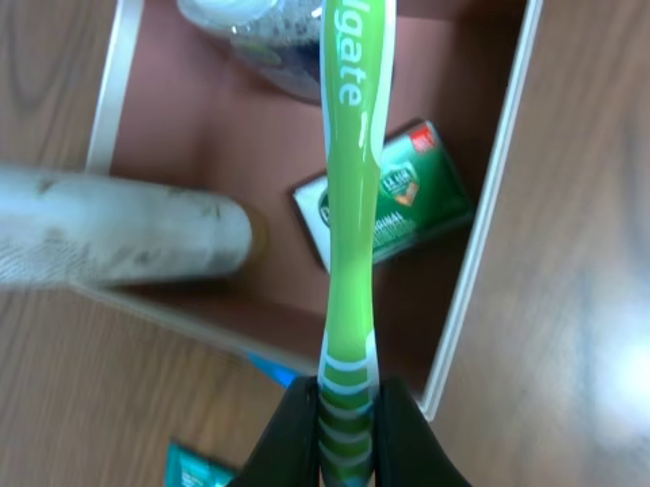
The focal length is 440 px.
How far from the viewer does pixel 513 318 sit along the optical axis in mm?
240

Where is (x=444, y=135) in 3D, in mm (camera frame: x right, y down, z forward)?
(69, -62, 251)

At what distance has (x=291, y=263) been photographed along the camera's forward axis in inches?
11.28

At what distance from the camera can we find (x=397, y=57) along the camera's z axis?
26.2cm

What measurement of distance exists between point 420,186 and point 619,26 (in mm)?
133

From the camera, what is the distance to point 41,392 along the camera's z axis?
365 mm

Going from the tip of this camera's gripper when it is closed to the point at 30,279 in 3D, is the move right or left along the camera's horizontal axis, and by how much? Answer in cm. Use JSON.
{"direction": "left", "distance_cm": 10.9}

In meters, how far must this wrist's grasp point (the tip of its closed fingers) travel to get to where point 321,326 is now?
0.167

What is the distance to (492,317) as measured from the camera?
0.244 m

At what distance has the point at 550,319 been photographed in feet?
0.766

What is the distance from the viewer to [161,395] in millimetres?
322

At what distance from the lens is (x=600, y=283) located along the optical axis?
225 millimetres

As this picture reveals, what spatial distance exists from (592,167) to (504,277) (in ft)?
0.243

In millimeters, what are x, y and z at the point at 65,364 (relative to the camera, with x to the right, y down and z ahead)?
(-207, 97, 355)

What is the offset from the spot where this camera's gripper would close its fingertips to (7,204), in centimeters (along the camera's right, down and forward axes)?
(-10.6, -4.7, 5.1)

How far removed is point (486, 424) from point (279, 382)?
0.128 meters

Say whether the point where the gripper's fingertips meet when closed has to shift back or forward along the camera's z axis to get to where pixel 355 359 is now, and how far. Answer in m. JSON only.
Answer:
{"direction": "back", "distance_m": 0.017}

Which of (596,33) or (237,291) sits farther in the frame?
(237,291)

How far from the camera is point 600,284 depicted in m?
0.225

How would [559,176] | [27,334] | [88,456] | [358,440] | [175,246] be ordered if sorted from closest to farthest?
[358,440]
[175,246]
[559,176]
[88,456]
[27,334]

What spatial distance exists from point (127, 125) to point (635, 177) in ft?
0.891

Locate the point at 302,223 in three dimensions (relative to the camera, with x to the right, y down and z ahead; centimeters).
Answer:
(-1.4, -1.3, 28.4)

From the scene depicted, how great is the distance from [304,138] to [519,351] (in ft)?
0.594

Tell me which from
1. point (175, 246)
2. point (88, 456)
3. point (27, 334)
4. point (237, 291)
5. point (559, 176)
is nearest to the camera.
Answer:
point (175, 246)

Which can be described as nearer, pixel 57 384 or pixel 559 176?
pixel 559 176

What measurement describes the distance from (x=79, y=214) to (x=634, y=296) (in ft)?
0.854

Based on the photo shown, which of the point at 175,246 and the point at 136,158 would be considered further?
the point at 136,158
